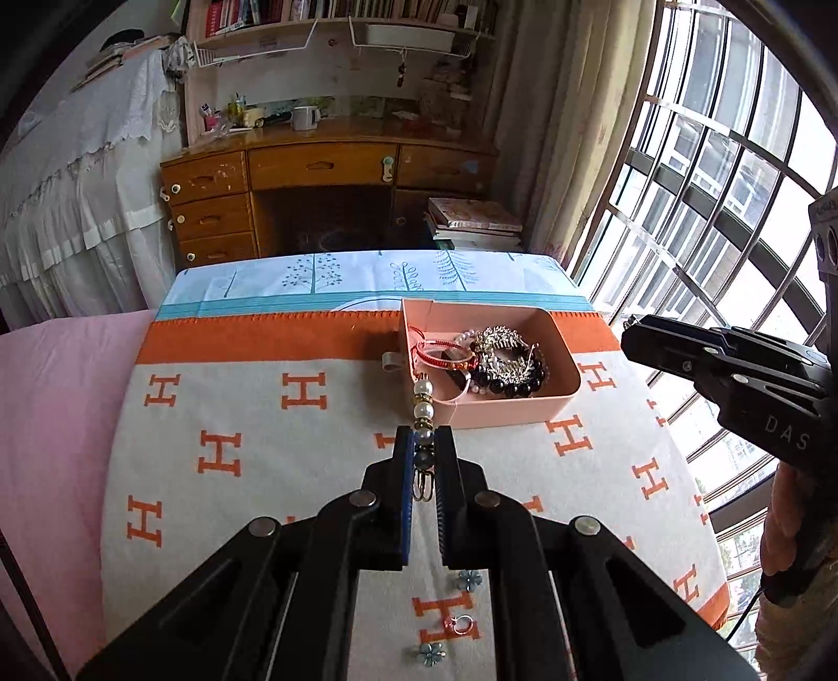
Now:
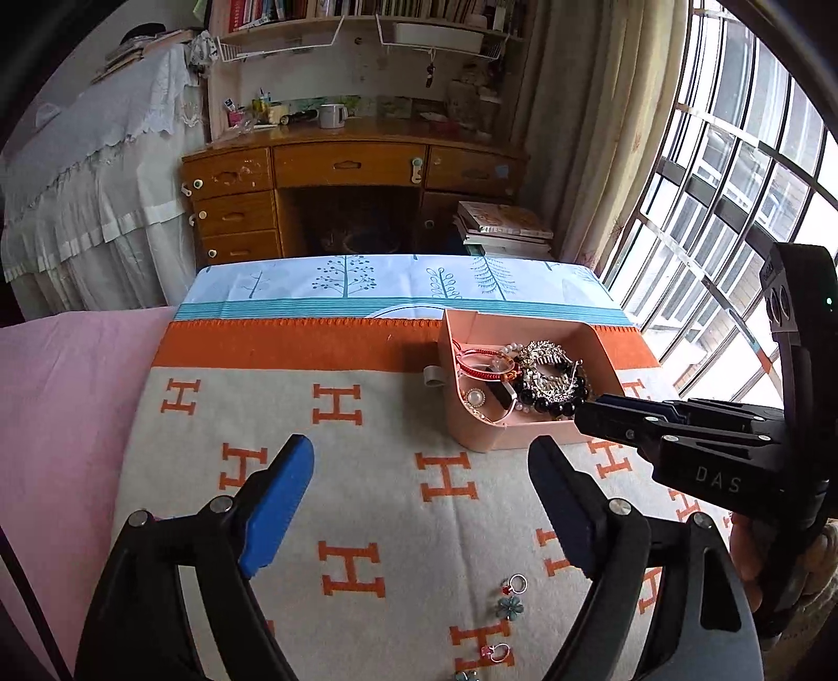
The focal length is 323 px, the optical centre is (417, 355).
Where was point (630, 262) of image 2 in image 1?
[601, 252]
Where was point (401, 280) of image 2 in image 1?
[366, 275]
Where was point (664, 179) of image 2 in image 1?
[633, 170]
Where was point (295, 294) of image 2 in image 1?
[266, 292]
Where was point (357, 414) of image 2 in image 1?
[322, 399]
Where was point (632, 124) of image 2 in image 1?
[597, 117]
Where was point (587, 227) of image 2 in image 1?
[554, 218]
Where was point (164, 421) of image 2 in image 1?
[147, 414]
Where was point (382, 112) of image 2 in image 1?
[355, 112]
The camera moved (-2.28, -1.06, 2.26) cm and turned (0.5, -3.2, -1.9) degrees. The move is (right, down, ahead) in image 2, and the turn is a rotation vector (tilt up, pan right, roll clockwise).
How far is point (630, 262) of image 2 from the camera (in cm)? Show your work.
Match in image 1: (601, 252)
Lens distortion: too large to triangulate
Estimated depth ≈ 85.3 cm
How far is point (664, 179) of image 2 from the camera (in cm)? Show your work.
Match in image 1: (633, 170)
Lens distortion: too large to triangulate
Estimated depth ≈ 62.8 cm
